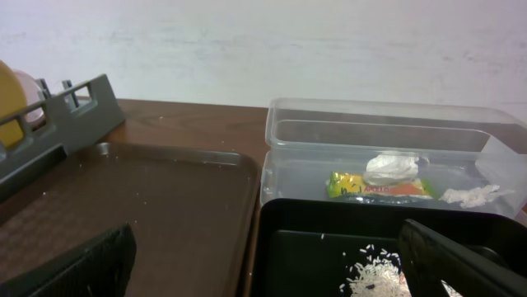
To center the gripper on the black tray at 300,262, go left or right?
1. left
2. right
2
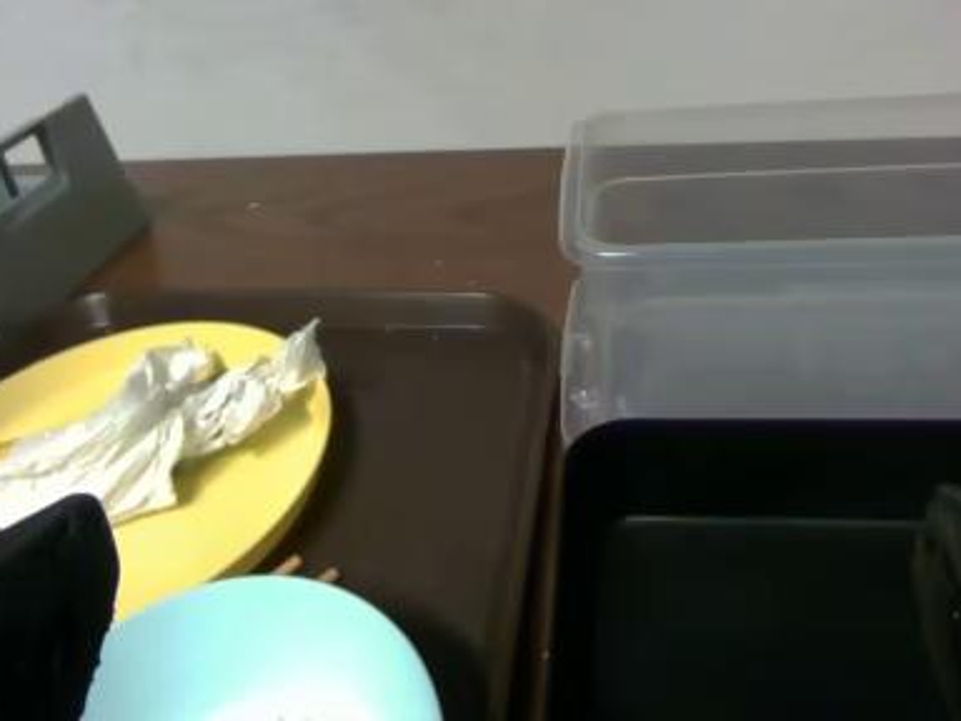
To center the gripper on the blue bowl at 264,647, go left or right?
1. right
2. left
2
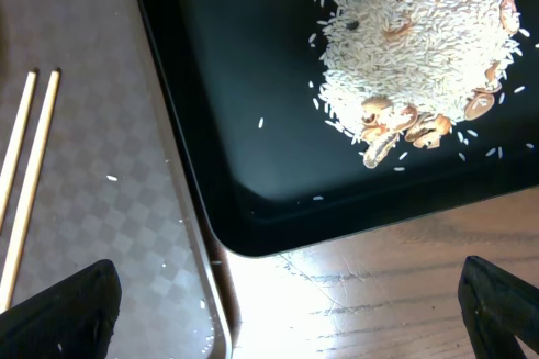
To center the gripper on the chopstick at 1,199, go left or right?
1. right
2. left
2
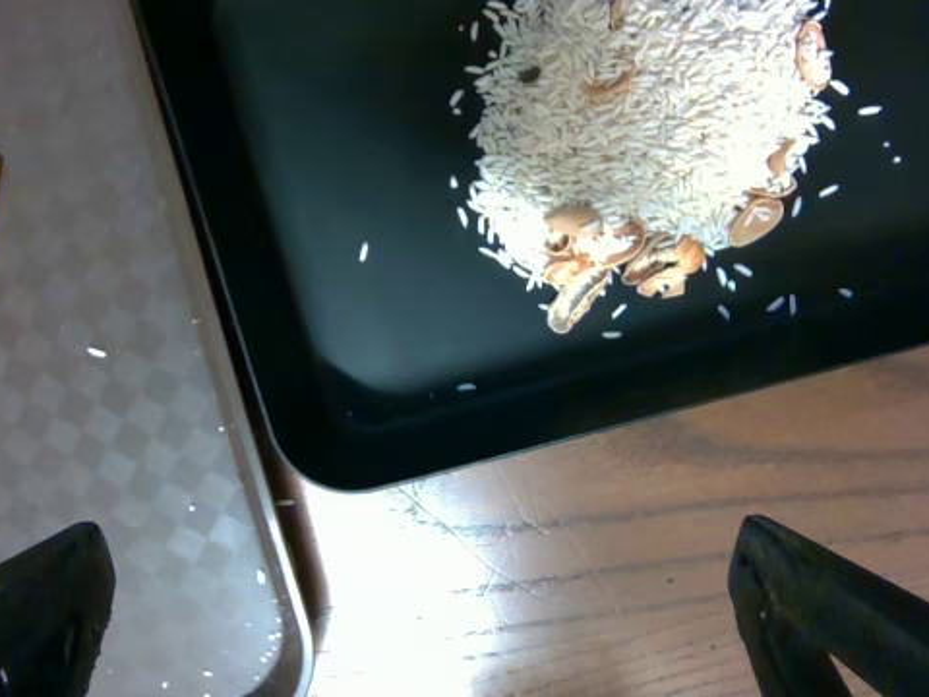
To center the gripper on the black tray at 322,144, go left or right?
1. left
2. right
1
